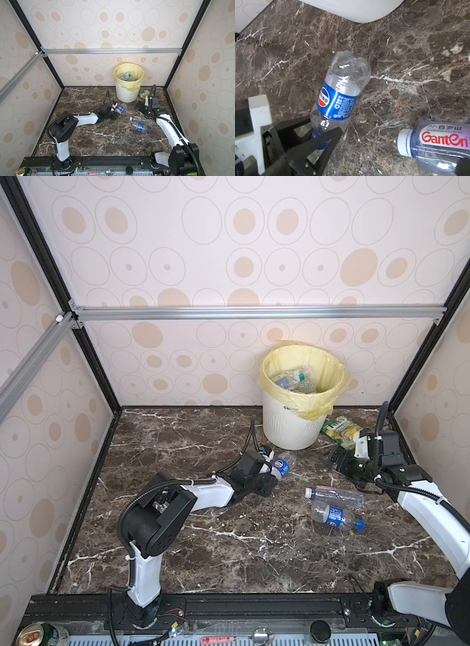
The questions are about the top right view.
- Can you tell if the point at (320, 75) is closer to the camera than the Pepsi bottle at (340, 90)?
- no
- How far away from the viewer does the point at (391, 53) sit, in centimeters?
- The camera is 27.9 centimeters from the point at (391, 53).
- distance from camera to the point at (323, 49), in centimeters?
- It's 39.8 centimeters away.
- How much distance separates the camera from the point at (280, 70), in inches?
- Depth: 20.5 inches.
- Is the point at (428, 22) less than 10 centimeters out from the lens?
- no
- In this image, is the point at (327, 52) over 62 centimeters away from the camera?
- no
